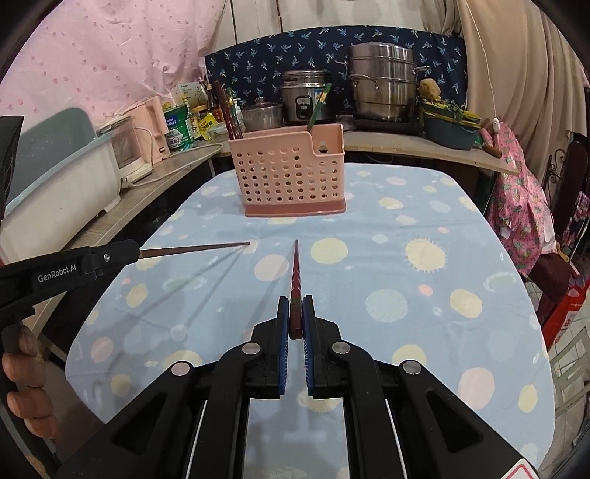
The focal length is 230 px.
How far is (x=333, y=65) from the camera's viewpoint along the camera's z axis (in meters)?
0.875

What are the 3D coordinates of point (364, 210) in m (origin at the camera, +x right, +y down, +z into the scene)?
(0.118, -0.064, 0.386)

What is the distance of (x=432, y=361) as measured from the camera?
0.174 m

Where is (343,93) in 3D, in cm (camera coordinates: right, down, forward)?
(24.7, -81.1, 98.9)

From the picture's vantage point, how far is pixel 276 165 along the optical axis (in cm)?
34.7

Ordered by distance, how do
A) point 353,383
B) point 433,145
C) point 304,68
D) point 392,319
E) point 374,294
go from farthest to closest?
point 304,68, point 433,145, point 374,294, point 392,319, point 353,383

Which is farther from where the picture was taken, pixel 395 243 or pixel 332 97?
pixel 332 97

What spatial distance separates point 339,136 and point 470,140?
2.005 ft

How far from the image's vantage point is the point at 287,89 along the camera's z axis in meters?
0.799

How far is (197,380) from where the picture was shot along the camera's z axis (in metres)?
0.064

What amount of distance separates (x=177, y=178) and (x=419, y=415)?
632 mm

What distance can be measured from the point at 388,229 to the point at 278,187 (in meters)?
0.191

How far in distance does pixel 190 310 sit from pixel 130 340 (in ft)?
0.336

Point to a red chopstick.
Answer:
[295, 271]

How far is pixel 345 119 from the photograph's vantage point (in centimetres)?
99.7

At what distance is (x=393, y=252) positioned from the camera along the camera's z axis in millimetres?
297

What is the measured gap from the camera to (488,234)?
29.7 cm

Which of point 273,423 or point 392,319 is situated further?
point 392,319
